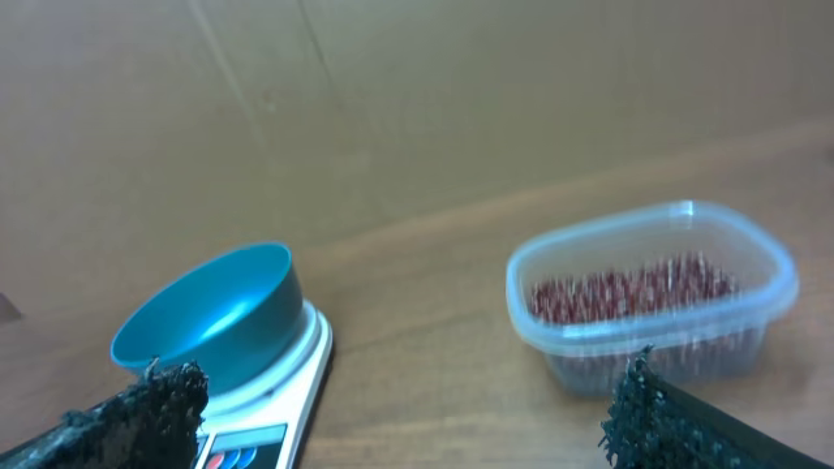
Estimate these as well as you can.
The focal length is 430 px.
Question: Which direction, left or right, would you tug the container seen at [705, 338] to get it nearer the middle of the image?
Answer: left

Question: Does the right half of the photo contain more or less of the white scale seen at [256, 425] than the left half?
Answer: less

